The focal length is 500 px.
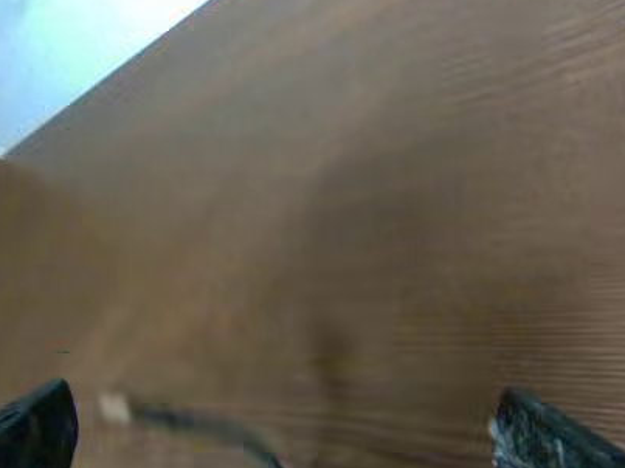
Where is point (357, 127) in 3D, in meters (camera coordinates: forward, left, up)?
(0.284, -0.025, 0.060)

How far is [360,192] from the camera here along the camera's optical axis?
10.38 inches

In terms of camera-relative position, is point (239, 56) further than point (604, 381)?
Yes

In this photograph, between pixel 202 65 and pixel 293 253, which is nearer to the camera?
pixel 293 253

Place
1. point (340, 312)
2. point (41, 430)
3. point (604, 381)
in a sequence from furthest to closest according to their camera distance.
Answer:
point (340, 312), point (604, 381), point (41, 430)

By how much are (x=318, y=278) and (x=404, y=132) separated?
86 millimetres

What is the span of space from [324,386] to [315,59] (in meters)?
0.217

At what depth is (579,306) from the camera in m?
0.175

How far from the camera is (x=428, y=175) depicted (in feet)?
0.785

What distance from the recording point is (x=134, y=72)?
0.579 meters

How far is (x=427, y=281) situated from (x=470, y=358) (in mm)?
38

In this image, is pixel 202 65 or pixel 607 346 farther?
pixel 202 65

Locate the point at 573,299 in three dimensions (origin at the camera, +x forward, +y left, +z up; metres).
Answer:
(0.177, -0.090, -0.023)

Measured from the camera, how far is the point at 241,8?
450 mm

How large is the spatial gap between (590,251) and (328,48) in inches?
8.65

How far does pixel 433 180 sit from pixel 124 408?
24.6 cm

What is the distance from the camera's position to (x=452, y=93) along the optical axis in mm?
249

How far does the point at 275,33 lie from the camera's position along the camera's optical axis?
0.390 meters

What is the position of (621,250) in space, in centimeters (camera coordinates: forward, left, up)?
(17.3, -10.4, -0.5)

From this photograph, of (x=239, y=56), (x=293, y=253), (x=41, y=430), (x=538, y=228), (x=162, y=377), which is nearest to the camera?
(x=41, y=430)

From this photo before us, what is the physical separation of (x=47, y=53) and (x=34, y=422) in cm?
65.6

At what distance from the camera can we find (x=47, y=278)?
50.8 centimetres

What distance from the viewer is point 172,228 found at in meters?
0.377
